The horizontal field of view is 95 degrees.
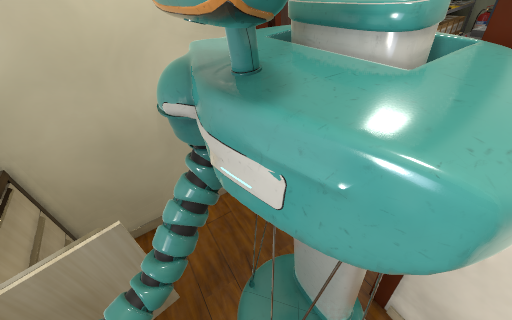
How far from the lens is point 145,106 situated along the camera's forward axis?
122.3 centimetres

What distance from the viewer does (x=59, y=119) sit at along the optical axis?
1064 millimetres

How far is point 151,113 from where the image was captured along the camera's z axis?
125.6 centimetres

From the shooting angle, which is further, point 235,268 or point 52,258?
point 235,268

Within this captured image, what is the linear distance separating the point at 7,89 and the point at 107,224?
0.86 metres

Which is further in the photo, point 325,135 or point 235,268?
point 235,268

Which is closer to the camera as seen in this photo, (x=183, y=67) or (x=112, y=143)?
(x=183, y=67)

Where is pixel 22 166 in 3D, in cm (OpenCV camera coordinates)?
(-107.4, 3.0, 108.2)

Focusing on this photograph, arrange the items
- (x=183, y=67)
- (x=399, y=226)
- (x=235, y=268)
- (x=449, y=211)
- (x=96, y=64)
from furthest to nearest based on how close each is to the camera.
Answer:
(x=235, y=268) → (x=96, y=64) → (x=183, y=67) → (x=399, y=226) → (x=449, y=211)

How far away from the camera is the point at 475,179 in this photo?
0.478ft

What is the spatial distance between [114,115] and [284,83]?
3.835 ft

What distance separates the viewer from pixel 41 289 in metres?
0.72

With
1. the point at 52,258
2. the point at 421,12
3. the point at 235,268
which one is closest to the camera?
the point at 421,12

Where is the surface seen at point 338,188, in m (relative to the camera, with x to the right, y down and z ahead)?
(0.069, 0.024, 0.196)

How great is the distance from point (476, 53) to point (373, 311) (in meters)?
1.23

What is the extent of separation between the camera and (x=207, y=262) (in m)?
1.41

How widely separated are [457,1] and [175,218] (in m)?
5.37

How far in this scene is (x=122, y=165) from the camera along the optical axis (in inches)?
51.83

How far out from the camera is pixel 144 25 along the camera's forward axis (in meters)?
1.05

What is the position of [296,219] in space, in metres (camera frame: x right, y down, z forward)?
(0.044, 0.064, 0.255)

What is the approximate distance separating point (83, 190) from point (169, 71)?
1.20 meters

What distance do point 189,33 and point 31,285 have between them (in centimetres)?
114.6

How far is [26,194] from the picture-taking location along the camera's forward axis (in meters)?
1.13
